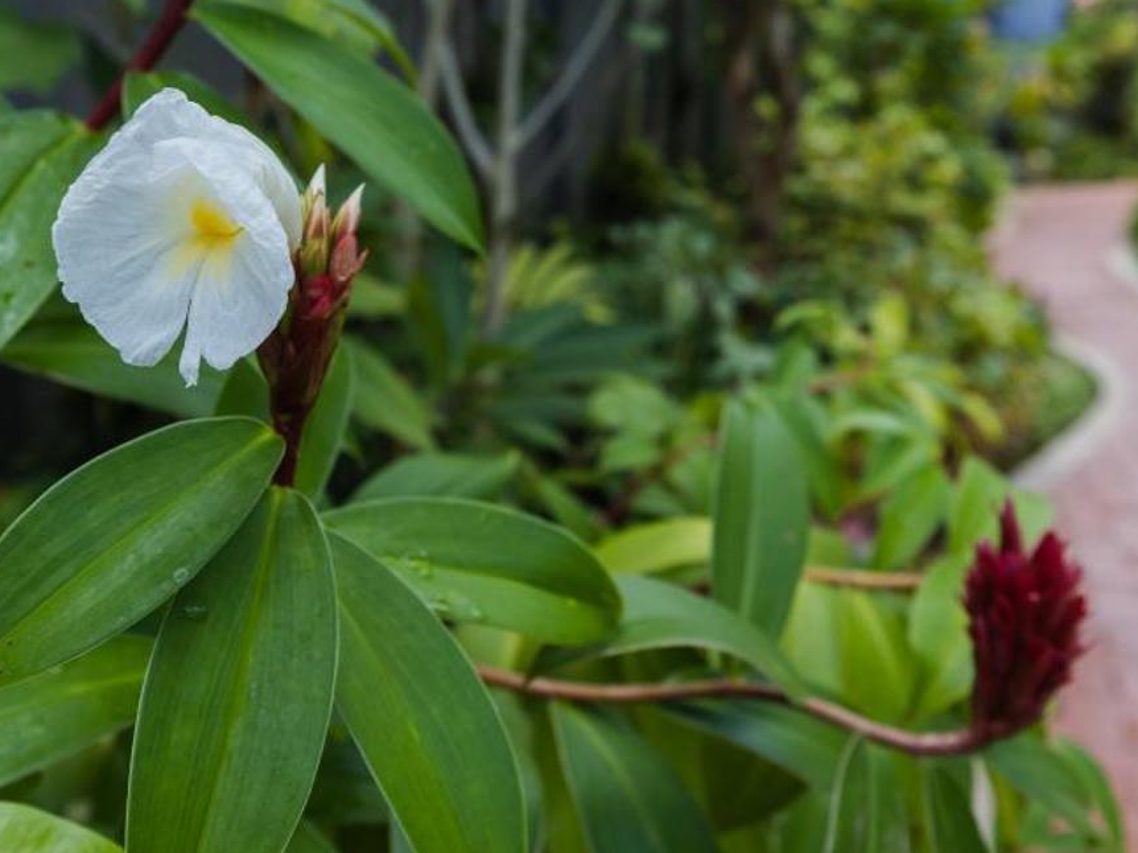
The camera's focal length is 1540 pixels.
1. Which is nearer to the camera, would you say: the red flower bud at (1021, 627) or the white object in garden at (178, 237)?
The white object in garden
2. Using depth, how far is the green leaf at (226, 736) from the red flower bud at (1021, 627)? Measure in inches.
~10.9 inches
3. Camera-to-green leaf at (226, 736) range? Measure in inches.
~14.1 inches
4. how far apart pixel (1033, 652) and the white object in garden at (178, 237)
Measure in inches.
~12.3 inches
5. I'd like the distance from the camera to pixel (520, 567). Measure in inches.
~17.9 inches
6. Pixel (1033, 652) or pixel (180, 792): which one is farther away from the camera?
Pixel (1033, 652)
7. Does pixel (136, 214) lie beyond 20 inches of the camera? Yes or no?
No
